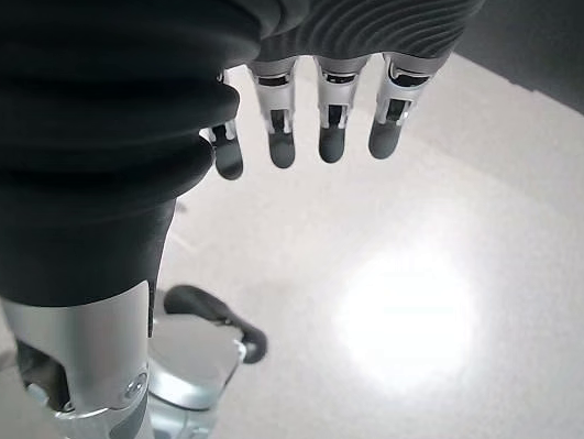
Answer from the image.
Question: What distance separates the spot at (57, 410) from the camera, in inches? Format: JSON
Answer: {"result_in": 2.4}

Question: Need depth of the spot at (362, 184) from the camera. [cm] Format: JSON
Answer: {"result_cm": 59.3}

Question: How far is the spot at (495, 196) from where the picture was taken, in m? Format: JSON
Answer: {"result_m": 0.590}

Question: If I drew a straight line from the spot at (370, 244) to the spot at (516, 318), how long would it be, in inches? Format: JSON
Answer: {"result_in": 11.3}

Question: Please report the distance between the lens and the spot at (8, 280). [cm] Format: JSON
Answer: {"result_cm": 5.1}

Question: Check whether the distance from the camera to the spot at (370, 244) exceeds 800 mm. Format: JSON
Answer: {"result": false}

